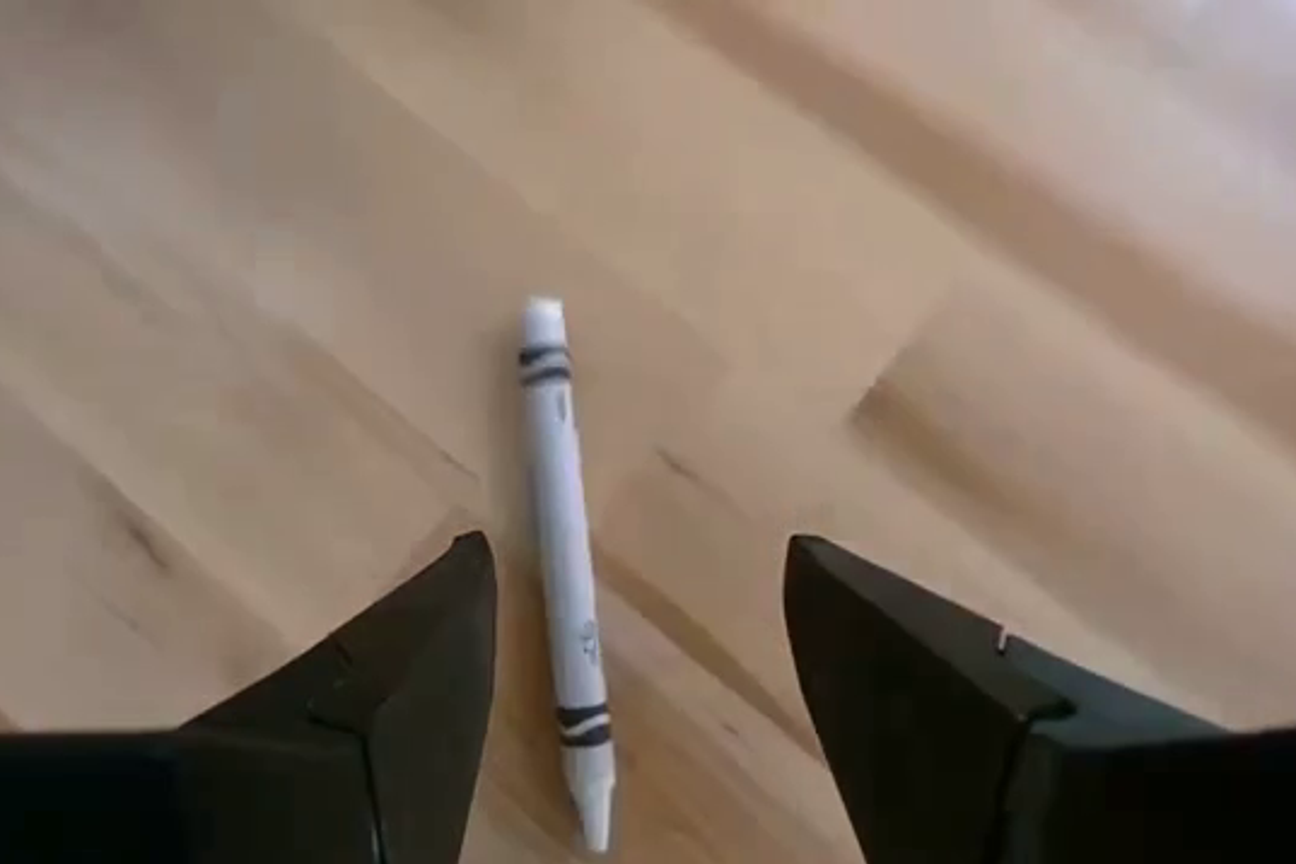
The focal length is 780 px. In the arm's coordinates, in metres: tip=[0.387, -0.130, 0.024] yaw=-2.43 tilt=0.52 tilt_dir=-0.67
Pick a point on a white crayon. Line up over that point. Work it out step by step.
White crayon: at (565, 573)
Going straight down, the gripper lands at: (657, 562)
Offset right in the picture ≈ -0.016 m
Offset up in the picture ≈ -0.002 m
Picture right, in the arm's axes = (cos(yaw), sin(yaw)) = (cos(-2.43), sin(-2.43)) = (-0.757, -0.653)
Picture up, in the arm's axes = (-sin(yaw), cos(yaw)) = (0.653, -0.757)
Move = offset right · picture right + offset up · picture up = -0.016 · (-0.757, -0.653) + (-0.002) · (0.653, -0.757) = (0.011, 0.012) m
New position = tip + move = (0.387, -0.130) + (0.011, 0.012) = (0.398, -0.118) m
Length of the move = √(0.011² + 0.012²) = 0.016 m
Lined up before the move (within 0.02 m)? 0.016 < 0.02, so yes
